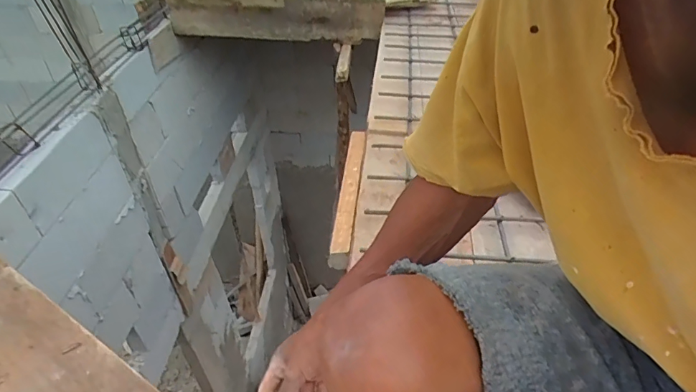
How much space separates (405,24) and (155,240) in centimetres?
147.1

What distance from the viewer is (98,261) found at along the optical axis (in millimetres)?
1554

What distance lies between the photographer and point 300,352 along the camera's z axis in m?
0.51

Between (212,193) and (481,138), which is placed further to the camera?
(212,193)

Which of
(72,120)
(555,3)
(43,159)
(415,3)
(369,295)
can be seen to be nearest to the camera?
(555,3)

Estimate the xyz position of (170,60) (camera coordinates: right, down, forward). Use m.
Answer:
(-0.868, -0.661, 2.184)

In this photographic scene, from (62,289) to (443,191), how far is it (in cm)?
136.4

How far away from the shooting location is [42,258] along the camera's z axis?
1.29 meters

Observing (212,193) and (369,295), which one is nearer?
(369,295)

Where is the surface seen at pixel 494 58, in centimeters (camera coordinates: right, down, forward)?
(10.4, -9.8, 31.9)

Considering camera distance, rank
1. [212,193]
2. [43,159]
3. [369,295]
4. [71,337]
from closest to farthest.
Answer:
[369,295]
[71,337]
[43,159]
[212,193]

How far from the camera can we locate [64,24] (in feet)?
4.54

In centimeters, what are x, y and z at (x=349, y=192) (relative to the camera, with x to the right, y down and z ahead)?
(0.4, -0.8, 109.9)

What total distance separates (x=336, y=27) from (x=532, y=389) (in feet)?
6.66

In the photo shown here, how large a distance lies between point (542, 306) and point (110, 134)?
1676 mm

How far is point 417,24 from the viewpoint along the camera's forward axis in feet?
6.34

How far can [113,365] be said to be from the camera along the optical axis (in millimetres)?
621

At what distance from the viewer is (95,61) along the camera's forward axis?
1.82m

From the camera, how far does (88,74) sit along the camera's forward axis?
1.56m

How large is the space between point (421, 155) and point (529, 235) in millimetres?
610

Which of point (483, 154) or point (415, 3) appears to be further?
point (415, 3)

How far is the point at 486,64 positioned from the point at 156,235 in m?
1.98

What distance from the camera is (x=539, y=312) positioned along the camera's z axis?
1.159 feet
